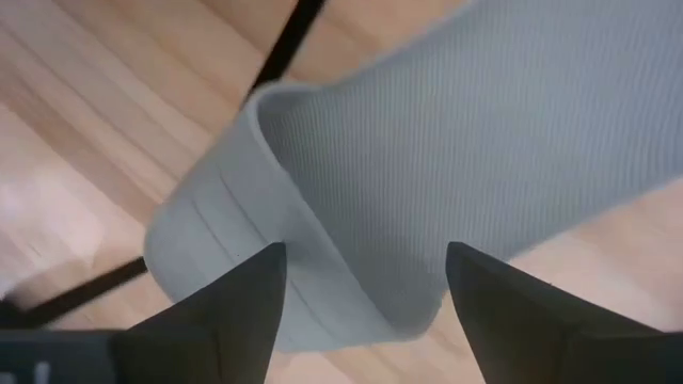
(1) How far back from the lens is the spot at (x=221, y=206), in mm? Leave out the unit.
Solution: 142
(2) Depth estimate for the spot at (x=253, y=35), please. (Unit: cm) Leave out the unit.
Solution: 17.1
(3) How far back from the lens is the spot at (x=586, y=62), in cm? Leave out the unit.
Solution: 12.5
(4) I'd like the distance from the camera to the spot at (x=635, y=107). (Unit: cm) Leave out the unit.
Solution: 12.4
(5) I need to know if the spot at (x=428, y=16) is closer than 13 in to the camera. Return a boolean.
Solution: True
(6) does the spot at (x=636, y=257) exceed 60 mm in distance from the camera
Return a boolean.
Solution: True
